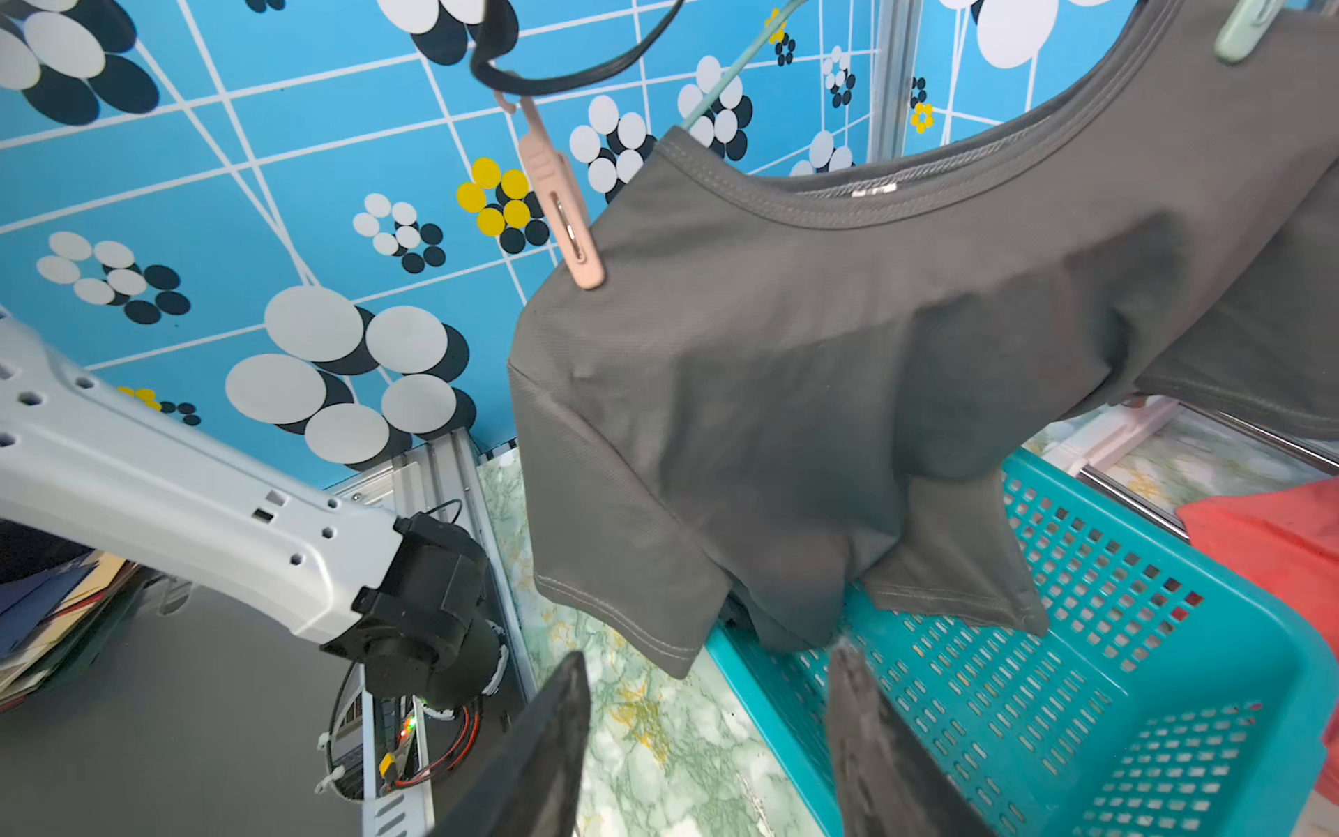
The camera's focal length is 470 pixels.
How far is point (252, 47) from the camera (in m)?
0.38
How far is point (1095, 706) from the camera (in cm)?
32.2
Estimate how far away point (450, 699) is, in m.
0.35
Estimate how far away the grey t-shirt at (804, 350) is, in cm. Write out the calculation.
Real span ≈ 34.7 cm
Edges: (512, 387), (1218, 300)
Apparent span = √((1218 - 512)² + (387 - 300)²) = 711 px
Depth = focal length × real span / apparent span = 470 × 34.7 / 711 = 22.9 cm
